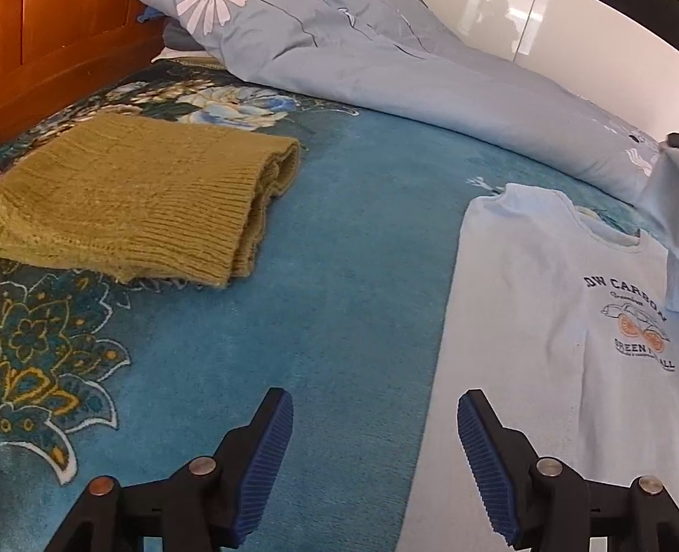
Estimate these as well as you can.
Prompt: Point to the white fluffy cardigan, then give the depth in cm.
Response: I'd need a view that shows the white fluffy cardigan, and this one doesn't.

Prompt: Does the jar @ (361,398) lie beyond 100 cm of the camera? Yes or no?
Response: No jar in view, so I can't say.

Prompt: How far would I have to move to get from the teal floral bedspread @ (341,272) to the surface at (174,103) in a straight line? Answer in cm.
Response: ~44.2 cm.

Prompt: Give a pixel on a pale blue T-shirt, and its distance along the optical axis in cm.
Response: (560,356), 22.5 cm

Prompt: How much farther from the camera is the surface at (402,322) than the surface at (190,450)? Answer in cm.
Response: ~8.3 cm.

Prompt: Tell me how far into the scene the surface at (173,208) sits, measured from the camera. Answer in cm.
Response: ~22.7 cm.

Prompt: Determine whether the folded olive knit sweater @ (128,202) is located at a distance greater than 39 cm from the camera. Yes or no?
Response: No.

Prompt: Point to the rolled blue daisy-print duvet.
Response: (365,48)

